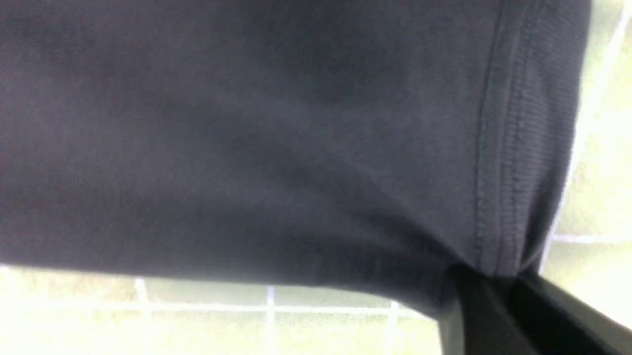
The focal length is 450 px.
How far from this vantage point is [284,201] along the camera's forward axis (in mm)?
133

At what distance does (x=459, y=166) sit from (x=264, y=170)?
2.16 inches

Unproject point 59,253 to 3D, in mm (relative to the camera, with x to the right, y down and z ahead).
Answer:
(-84, 21, 143)

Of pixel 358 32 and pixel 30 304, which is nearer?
pixel 358 32

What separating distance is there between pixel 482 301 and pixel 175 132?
0.302ft

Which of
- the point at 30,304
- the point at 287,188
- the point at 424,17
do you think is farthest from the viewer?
the point at 30,304

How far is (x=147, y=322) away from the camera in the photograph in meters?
0.163

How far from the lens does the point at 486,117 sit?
11.8cm

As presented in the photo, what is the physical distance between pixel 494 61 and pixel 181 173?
91 mm

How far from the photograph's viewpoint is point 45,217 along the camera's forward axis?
139mm

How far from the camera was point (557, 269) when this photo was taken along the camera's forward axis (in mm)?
147

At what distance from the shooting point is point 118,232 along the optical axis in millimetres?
140

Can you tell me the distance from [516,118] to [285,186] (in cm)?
6.5

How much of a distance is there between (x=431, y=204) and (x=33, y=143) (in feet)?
0.379

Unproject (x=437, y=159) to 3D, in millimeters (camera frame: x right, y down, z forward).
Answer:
(31, -7, 124)

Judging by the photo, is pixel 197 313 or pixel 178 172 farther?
pixel 197 313

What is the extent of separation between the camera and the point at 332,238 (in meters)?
0.137

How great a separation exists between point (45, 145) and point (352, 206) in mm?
91

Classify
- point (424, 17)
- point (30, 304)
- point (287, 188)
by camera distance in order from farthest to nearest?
point (30, 304) → point (287, 188) → point (424, 17)

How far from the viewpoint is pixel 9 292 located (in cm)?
15.8

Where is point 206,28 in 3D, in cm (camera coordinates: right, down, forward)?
(-3.0, -4.0, 11.5)

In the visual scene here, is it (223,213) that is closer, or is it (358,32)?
(358,32)

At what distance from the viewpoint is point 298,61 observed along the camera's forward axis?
11.8 centimetres
